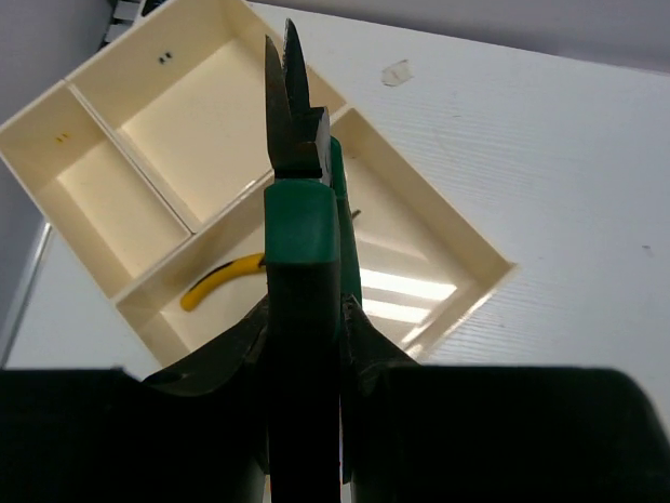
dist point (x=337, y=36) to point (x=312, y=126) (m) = 0.356
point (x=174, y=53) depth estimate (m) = 0.371
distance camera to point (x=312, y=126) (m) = 0.100
